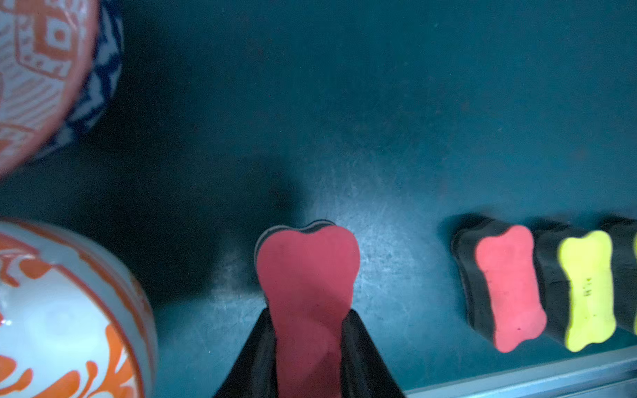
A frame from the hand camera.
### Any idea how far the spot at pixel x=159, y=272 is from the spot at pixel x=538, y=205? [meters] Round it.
0.24 m

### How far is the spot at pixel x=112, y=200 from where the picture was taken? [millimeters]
114 mm

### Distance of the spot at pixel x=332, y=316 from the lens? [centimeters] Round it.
8 cm

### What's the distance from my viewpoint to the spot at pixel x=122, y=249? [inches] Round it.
5 in

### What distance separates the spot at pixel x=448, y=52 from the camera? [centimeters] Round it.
13 cm

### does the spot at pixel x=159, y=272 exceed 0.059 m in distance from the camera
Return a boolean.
True

